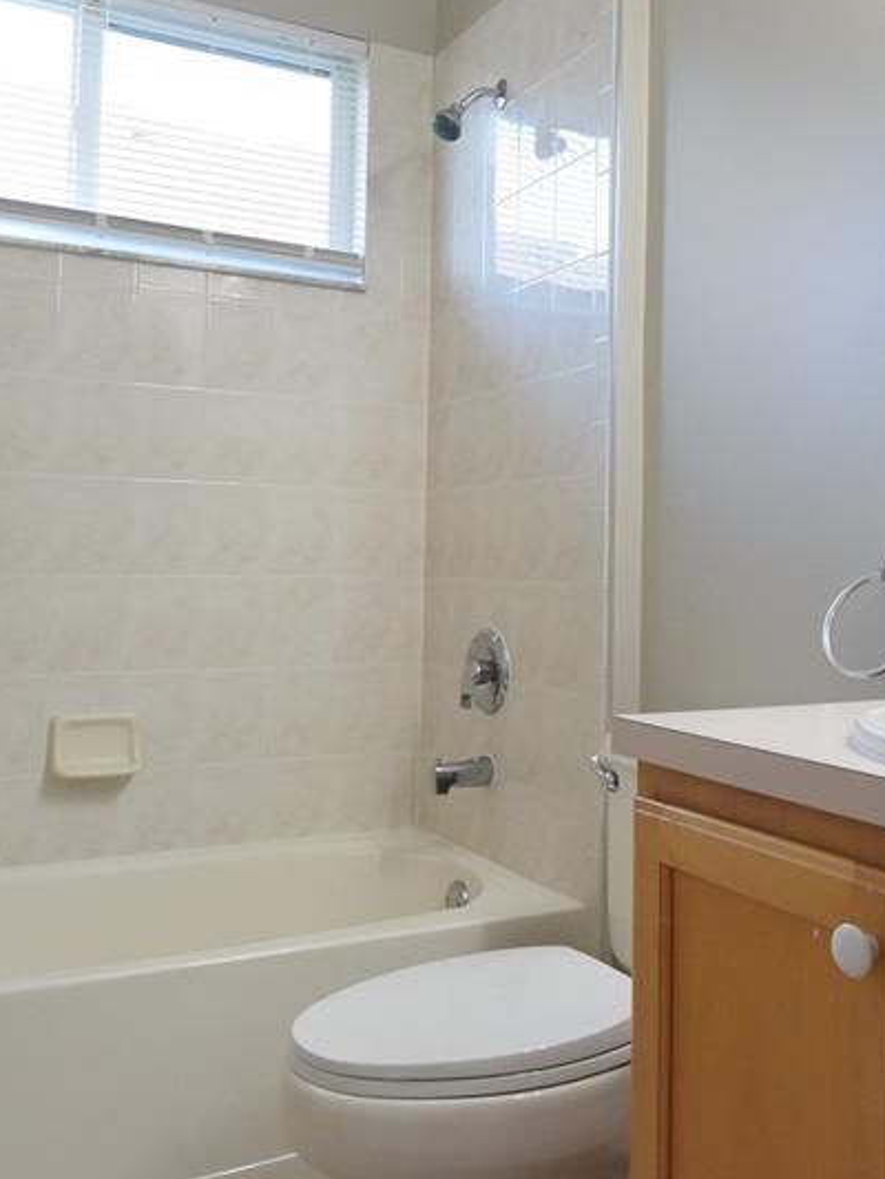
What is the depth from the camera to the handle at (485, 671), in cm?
239.7
